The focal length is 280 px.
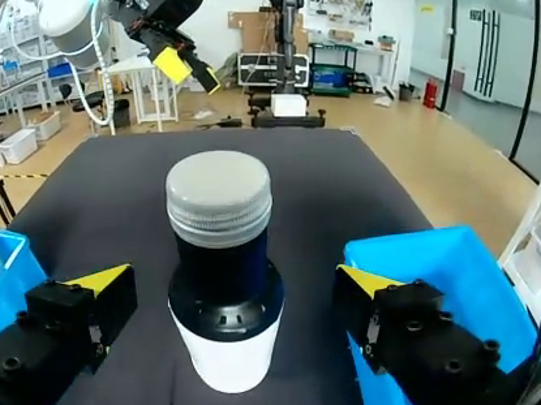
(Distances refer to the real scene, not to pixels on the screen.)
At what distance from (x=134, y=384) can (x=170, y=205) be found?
0.664 ft

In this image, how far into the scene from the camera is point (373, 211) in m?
0.41

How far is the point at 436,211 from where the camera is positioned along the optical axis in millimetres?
1634

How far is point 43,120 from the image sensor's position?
2.16 m

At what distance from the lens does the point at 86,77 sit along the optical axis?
9.801ft

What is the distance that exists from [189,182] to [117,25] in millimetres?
4540

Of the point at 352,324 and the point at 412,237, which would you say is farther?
the point at 412,237

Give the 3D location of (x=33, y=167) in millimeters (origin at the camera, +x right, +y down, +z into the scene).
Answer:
(-2096, -255, 1766)

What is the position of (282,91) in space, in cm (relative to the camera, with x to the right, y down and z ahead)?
(12.1, -102.6, 242.3)

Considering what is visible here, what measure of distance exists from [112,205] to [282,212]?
10.28 inches

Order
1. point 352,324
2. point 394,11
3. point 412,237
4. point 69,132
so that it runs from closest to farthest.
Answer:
1. point 352,324
2. point 412,237
3. point 69,132
4. point 394,11

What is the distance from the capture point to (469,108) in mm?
2992

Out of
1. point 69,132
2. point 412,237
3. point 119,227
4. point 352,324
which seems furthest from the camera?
point 69,132

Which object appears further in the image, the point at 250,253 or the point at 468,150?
the point at 468,150

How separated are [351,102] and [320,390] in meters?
3.67

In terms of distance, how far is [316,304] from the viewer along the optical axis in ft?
0.90

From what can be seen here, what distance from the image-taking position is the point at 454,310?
251mm

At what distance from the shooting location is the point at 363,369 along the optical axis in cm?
19.8

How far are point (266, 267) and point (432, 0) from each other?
5.13 metres

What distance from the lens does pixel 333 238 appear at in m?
0.36

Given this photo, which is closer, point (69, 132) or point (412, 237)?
point (412, 237)

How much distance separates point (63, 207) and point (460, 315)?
0.58 meters

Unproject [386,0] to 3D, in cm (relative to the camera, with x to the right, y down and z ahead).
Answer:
(203.5, -325.6, 336.5)
